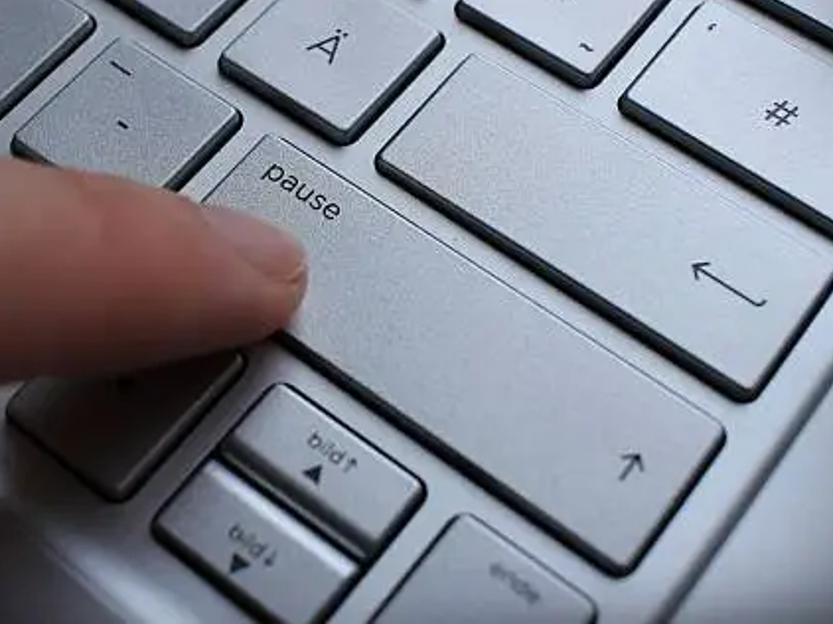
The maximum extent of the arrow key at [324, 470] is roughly 1.7cm.
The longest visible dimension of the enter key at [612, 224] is 4.3cm.
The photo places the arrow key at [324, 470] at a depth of 21.1cm.
